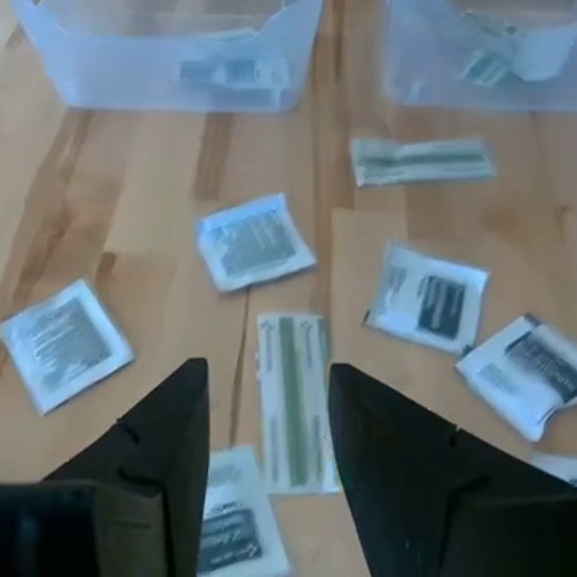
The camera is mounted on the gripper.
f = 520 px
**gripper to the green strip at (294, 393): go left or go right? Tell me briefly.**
Easy: right.

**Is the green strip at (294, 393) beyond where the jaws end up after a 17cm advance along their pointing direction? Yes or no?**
no

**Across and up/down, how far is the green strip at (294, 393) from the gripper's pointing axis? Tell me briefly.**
Move 2.2cm to the right and 7.5cm down.

